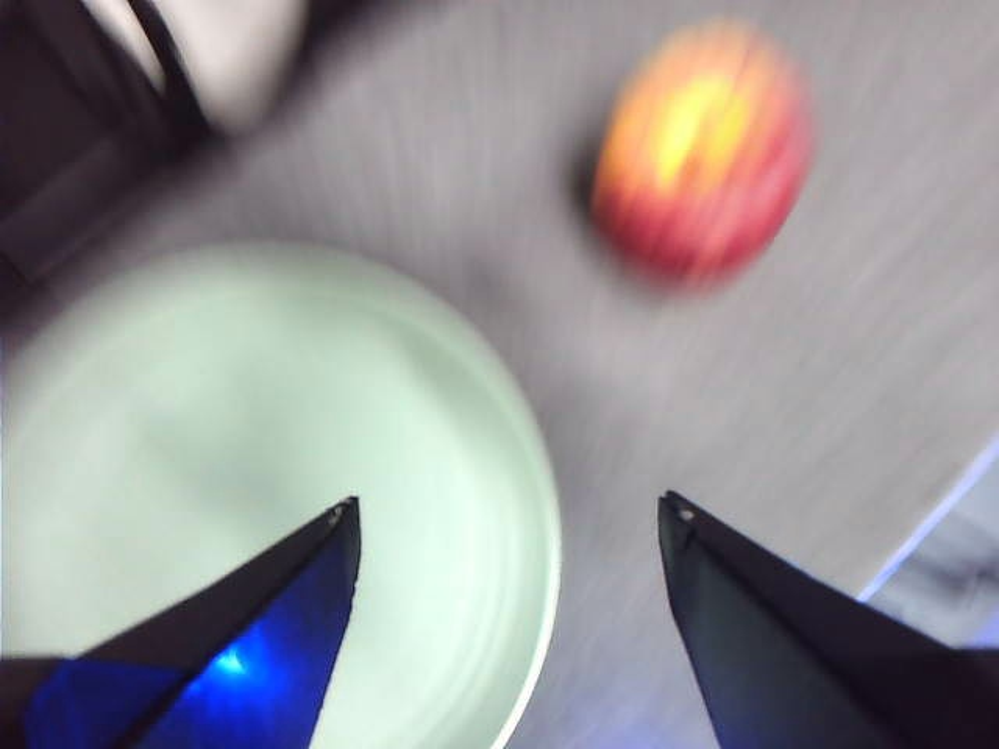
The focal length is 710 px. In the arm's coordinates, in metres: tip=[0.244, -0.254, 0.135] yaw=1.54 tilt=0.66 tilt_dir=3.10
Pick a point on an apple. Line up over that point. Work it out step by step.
Apple: pixel (703, 149)
Spot straight below the gripper: (508, 554)
Error right in the image ≈ 0.061 m
Error up in the image ≈ 0.121 m
Image right, in the arm's axes = (cos(yaw), sin(yaw)) = (cos(1.54), sin(1.54)) = (0.031, 1.000)
Image up, in the arm's axes = (-sin(yaw), cos(yaw)) = (-1.000, 0.031)
Move = error right × image right + error up × image up = 0.061 × (0.031, 1.000) + 0.121 × (-1.000, 0.031) = (-0.119, 0.065) m
Target = tip + move = (0.244, -0.254) + (-0.119, 0.065) = (0.125, -0.189) m
Length of the move = √((-0.119)² + 0.065²) = 0.136 m
Already lined up (within 0.02 m)? 0.136 ≥ 0.02, so no
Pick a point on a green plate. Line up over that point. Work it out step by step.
Green plate: pixel (267, 470)
Spot straight below the gripper: (508, 554)
Error right in the image ≈ -0.088 m
Error up in the image ≈ 0.030 m
Image right, in the arm's axes = (cos(yaw), sin(yaw)) = (cos(1.54), sin(1.54)) = (0.031, 1.000)
Image up, in the arm's axes = (-sin(yaw), cos(yaw)) = (-1.000, 0.031)
Move = error right × image right + error up × image up = -0.088 × (0.031, 1.000) + 0.030 × (-1.000, 0.031) = (-0.033, -0.087) m
Target = tip + move = (0.244, -0.254) + (-0.033, -0.087) = (0.211, -0.341) m
Length of the move = √((-0.033)² + (-0.087)²) = 0.093 m
Already lined up (within 0.02 m)? 0.093 ≥ 0.02, so no
